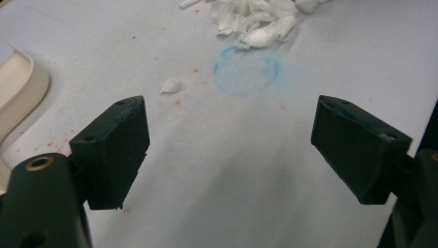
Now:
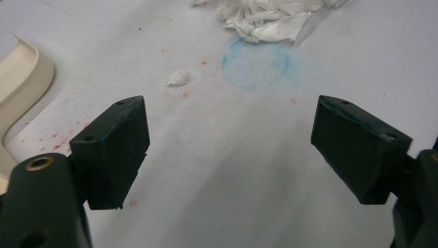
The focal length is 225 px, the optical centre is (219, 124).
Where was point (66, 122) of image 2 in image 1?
[61, 131]
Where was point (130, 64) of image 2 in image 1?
[124, 72]
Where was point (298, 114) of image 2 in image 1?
[287, 119]
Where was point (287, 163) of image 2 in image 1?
[277, 169]
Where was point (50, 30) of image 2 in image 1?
[45, 39]
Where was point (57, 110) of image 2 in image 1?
[52, 119]
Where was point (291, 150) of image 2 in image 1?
[281, 155]
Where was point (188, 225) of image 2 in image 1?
[181, 232]
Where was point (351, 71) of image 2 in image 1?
[339, 77]
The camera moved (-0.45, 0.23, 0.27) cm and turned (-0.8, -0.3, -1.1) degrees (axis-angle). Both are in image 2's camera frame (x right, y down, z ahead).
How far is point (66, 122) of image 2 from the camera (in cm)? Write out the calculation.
Match in image 1: (61, 131)
Lens distortion: small
Corrected for the turn = (61, 131) rotated by (0.8, 0.3, 1.1) degrees = (63, 125)
Disparity in x = 63 - 66 = -3 px, too small to triangulate
Depth by eye ≈ 17.0 cm
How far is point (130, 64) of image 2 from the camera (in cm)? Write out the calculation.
Match in image 1: (124, 72)
Lens distortion: small
Corrected for the turn = (124, 72) rotated by (0.8, 0.3, 1.1) degrees = (126, 67)
Disparity in x = 126 - 130 = -4 px, too small to triangulate
Depth by eye ≈ 18.4 cm
